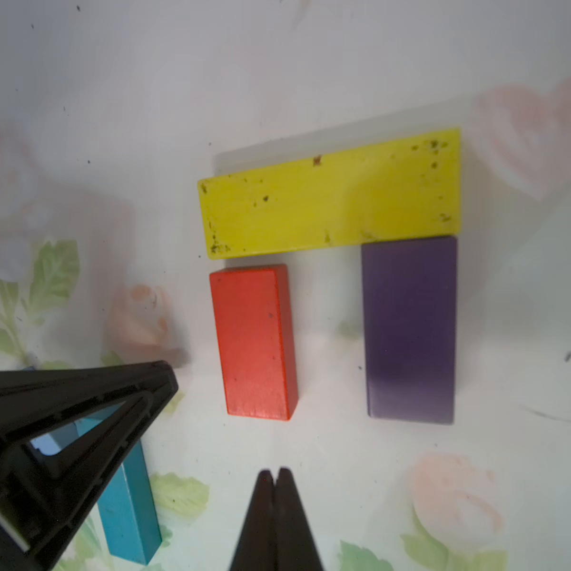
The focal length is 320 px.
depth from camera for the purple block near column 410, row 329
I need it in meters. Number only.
0.109

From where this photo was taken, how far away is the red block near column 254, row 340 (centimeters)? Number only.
13.1

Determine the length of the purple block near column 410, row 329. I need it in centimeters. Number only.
6.0

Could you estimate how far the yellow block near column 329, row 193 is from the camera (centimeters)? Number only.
10.9

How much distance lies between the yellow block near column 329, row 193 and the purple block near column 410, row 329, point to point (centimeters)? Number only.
5.1

